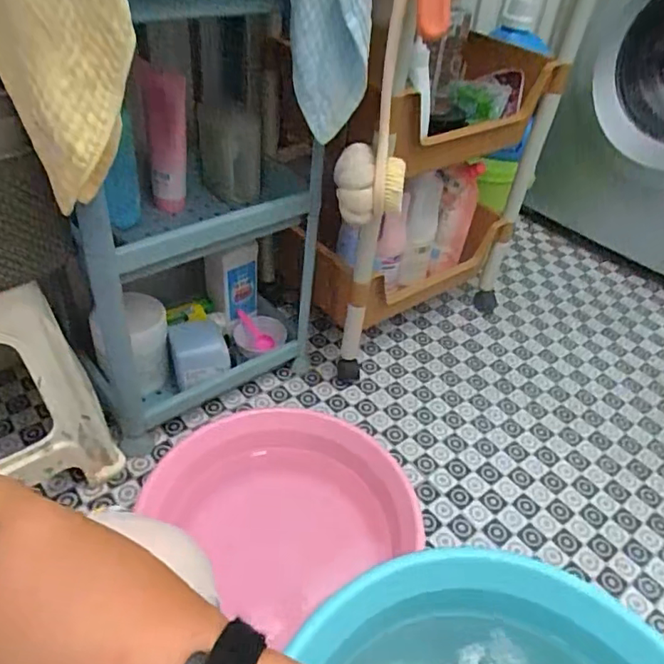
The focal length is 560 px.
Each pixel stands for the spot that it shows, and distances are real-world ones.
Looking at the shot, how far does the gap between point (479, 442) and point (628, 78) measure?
103.5cm

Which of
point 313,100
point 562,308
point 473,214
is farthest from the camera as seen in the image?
point 562,308

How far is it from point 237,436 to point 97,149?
1.480ft

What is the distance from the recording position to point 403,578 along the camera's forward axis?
1.494ft

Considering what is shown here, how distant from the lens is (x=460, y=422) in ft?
3.308

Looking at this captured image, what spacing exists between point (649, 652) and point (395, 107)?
2.088 feet

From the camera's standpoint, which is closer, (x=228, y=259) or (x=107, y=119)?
(x=107, y=119)

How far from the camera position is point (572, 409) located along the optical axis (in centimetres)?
105.8

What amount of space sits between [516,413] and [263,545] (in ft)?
1.718

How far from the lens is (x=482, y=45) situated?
1.005 m

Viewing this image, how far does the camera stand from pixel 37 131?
50.8 centimetres

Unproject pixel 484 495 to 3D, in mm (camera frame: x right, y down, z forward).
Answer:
(244, 261, 888)

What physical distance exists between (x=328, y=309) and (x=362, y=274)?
120 millimetres

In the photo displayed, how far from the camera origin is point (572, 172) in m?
1.389

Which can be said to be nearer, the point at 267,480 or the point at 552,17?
the point at 267,480

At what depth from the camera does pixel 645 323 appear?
4.303 feet

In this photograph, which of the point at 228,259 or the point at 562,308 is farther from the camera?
the point at 562,308

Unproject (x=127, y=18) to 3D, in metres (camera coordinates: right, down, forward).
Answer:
(-0.170, -0.260, 0.460)

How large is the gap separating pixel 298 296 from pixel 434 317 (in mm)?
319

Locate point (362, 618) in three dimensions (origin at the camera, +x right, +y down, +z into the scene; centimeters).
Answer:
(2.5, 22.8, 44.3)

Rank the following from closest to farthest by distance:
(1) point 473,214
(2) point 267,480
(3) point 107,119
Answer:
(3) point 107,119 → (2) point 267,480 → (1) point 473,214

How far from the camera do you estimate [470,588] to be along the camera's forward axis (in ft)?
1.529

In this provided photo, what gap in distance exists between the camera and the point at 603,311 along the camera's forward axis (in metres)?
1.322
